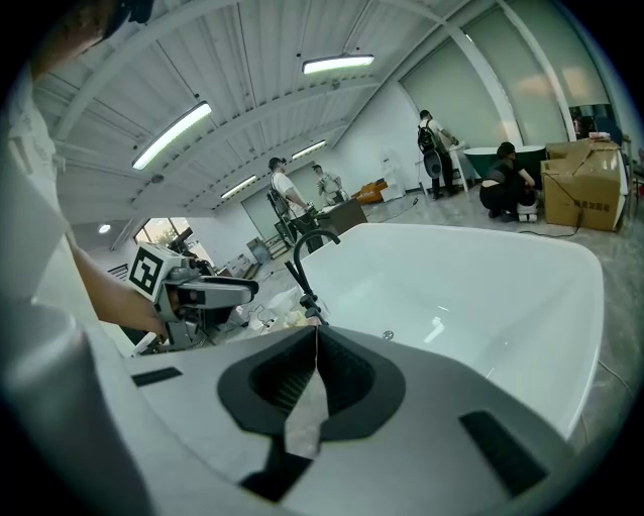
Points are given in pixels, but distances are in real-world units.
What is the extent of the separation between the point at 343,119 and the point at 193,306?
5700 millimetres

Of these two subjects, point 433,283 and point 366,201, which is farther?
point 366,201

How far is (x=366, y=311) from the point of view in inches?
41.60

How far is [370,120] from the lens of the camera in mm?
3231

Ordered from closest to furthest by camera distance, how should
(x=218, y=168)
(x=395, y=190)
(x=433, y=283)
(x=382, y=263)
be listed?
(x=433, y=283) → (x=382, y=263) → (x=218, y=168) → (x=395, y=190)

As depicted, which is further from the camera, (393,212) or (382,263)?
(393,212)

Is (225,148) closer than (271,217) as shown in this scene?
Yes

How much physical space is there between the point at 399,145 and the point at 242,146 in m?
3.726

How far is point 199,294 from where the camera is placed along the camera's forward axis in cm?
17.6

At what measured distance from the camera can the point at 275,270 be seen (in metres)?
3.775

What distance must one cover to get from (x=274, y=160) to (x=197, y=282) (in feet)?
7.807

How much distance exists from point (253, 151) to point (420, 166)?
3.928m

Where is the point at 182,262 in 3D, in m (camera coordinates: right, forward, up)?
(-0.226, 0.196, -0.008)

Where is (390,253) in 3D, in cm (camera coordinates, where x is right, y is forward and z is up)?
(49.7, 106.3, 2.8)

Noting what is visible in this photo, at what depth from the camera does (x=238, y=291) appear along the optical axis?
0.654 feet

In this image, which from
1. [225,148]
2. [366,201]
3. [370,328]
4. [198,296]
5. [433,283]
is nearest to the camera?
[198,296]

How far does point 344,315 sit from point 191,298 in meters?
1.097

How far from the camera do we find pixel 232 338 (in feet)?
5.902

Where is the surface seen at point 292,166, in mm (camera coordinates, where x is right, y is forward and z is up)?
(-991, 4580, 3060)

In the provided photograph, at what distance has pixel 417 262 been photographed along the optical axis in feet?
2.734

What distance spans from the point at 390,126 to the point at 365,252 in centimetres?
379.8

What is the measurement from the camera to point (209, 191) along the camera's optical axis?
358.7 centimetres

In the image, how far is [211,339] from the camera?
196.2 cm
